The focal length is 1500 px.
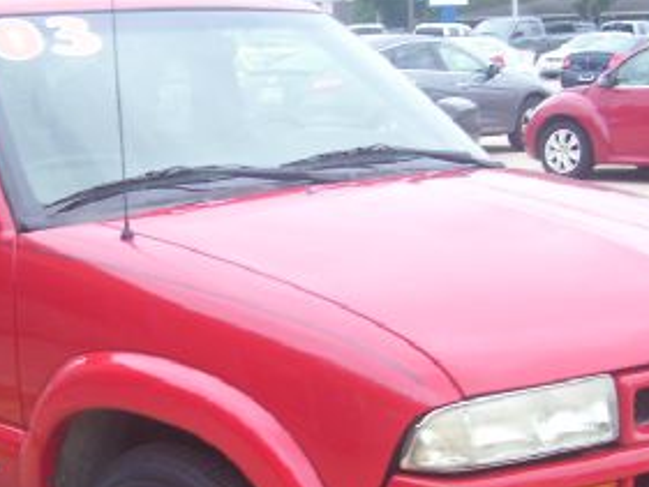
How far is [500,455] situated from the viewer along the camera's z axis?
2901 millimetres

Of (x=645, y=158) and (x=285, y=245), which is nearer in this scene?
(x=285, y=245)

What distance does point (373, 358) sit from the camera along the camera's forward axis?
9.65ft

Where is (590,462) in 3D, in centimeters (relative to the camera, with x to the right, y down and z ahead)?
(51, 43, 294)

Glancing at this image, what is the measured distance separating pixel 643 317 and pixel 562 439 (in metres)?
0.38

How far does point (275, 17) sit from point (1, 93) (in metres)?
1.12

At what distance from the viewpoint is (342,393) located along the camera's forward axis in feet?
9.63

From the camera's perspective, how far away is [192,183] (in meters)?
3.92

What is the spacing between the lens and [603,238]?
361 cm

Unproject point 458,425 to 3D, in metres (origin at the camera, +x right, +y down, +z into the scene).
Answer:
(0.25, 0.35, 2.87)

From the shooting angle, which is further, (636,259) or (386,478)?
(636,259)

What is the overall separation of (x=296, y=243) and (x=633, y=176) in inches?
530

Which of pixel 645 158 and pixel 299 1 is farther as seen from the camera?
pixel 645 158

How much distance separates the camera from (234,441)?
120 inches

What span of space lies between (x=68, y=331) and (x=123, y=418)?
0.81 ft

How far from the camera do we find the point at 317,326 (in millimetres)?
3039

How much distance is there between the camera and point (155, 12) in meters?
4.48

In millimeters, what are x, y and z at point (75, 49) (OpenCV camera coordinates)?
(-697, -543, 4184)

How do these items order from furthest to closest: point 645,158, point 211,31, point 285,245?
1. point 645,158
2. point 211,31
3. point 285,245

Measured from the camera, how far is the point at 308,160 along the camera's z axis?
419 cm

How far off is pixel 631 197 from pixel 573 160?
1230 cm

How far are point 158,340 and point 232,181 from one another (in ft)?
2.59

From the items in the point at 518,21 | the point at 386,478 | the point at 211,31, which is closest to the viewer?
the point at 386,478
